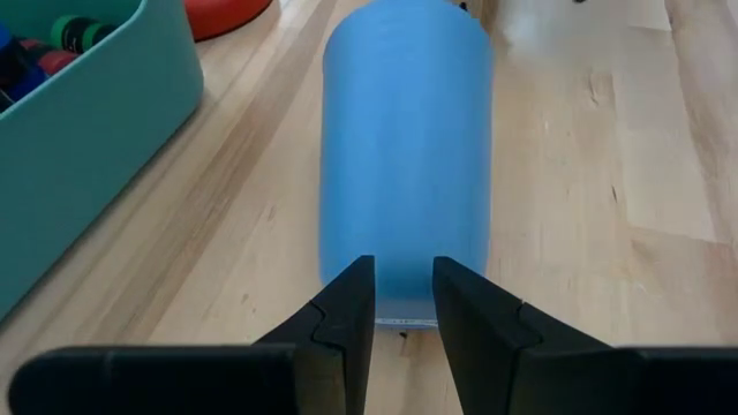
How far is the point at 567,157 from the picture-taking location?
0.215 meters

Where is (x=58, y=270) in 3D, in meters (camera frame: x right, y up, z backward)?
(-0.156, -0.030, -0.184)

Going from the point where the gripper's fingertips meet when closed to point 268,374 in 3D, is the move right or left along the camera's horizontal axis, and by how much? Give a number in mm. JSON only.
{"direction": "left", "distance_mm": 20}

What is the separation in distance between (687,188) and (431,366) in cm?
17.1

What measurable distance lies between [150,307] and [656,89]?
32.5 centimetres

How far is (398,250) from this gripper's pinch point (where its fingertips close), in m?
0.008

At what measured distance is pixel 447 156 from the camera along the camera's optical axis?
0.403 feet

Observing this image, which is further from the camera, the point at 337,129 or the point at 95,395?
the point at 337,129

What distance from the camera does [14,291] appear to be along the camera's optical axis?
0.164 meters

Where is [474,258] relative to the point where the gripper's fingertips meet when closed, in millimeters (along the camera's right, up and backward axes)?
(24, 3, -16)

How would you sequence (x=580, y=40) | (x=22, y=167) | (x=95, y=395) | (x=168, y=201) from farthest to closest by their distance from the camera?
(x=580, y=40) > (x=168, y=201) > (x=22, y=167) > (x=95, y=395)

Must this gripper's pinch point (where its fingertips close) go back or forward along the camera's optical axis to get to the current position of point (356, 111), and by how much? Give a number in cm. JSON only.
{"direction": "forward", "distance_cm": 2.0}

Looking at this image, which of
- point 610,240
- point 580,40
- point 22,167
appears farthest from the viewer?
point 580,40

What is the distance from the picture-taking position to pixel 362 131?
12.7cm

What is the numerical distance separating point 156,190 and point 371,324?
0.173 m

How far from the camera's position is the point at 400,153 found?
4.75 inches

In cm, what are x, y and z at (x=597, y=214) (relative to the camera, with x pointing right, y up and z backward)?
(11.7, -0.2, -19.2)

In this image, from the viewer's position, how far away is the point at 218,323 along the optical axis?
0.167 metres

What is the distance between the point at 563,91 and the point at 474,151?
6.25 inches

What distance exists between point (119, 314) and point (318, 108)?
0.158 meters

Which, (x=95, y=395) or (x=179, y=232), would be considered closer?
(x=95, y=395)

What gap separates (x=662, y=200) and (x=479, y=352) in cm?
18.6

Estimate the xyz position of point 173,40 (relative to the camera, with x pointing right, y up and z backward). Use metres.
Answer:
(-0.107, 0.092, -0.200)

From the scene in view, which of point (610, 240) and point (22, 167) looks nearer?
point (22, 167)

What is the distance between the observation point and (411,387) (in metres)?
0.150

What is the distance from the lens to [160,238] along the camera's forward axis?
0.631 ft

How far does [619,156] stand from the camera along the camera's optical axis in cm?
21.4
